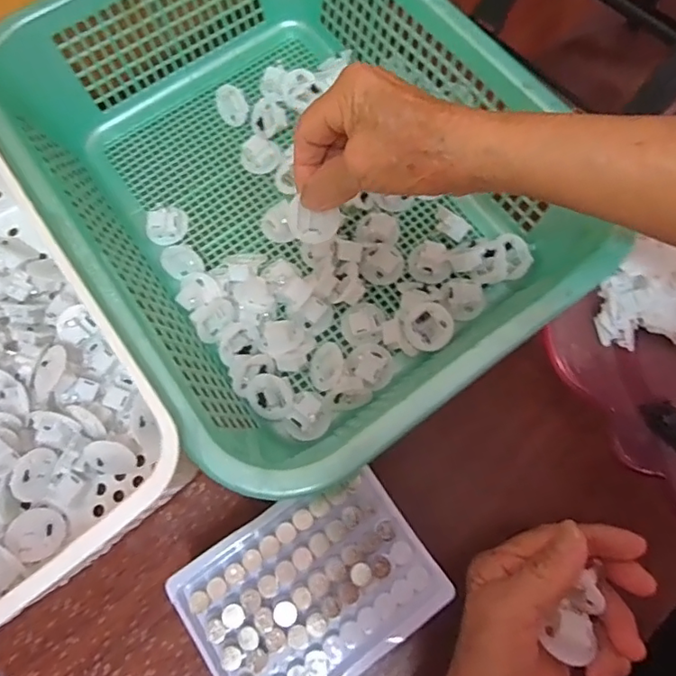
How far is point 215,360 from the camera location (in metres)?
0.370

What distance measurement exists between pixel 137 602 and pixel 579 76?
1.021m

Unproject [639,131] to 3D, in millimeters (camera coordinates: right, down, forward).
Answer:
(131, -90, 228)

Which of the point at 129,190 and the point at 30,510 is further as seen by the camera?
the point at 129,190

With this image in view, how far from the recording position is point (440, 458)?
1.223 feet

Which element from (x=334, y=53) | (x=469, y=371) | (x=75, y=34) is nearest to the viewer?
(x=469, y=371)

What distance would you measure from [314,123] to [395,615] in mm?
272

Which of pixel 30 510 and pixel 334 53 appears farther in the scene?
pixel 334 53

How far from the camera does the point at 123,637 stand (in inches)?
13.66

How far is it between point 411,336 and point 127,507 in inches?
8.12

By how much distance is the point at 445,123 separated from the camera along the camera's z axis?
24.7 cm

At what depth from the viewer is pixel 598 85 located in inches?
36.16

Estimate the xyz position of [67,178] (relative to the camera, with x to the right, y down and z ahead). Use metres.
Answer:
(-0.189, -0.112, 0.369)

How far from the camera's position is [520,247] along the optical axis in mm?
382

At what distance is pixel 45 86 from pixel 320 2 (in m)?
0.235

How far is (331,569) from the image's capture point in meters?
0.308

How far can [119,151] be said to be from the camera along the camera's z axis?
1.461ft

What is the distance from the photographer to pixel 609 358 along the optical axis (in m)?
0.372

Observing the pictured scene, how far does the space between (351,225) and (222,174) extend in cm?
11.8

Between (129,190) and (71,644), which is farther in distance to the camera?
(129,190)

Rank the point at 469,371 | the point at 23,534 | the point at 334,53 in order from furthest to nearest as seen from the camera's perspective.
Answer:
the point at 334,53 > the point at 23,534 > the point at 469,371

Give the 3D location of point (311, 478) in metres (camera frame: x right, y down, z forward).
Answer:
(-0.013, 0.070, 0.277)

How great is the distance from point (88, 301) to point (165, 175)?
0.194 metres
